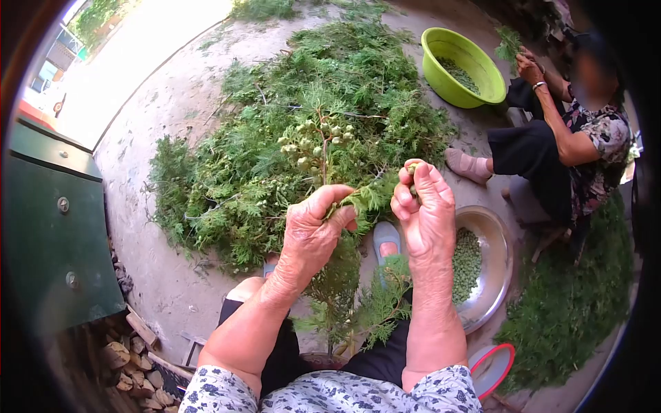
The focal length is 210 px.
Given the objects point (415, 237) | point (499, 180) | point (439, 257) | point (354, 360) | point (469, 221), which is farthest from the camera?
point (499, 180)

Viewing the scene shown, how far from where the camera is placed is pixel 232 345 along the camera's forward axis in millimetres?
206

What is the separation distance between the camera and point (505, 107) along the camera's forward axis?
0.703 m

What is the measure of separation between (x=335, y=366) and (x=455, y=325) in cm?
33.0

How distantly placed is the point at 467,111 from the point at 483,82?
0.232 m

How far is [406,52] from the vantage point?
808mm

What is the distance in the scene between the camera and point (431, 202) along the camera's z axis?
21.3cm

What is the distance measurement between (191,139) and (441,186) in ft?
3.130

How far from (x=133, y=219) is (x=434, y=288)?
4.008 ft

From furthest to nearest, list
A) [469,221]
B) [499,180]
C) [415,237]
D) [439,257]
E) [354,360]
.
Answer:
[499,180] > [469,221] > [354,360] > [415,237] > [439,257]

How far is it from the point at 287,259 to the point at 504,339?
1253mm

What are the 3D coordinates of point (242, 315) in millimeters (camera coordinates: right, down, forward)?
(-105, 138, 226)

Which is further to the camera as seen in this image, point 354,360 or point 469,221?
point 469,221

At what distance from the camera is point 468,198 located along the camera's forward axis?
73.2 cm

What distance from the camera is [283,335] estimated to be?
1.241 feet

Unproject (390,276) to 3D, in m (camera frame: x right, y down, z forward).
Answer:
(0.113, 0.125, 0.348)

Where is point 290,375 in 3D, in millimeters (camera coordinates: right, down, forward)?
(-81, 392, 367)

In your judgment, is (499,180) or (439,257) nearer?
(439,257)

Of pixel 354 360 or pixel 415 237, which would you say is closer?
pixel 415 237

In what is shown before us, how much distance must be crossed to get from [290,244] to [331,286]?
0.245 meters

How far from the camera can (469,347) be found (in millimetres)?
655

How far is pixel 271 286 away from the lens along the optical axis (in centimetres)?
23.0

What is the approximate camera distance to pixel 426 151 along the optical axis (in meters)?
0.711
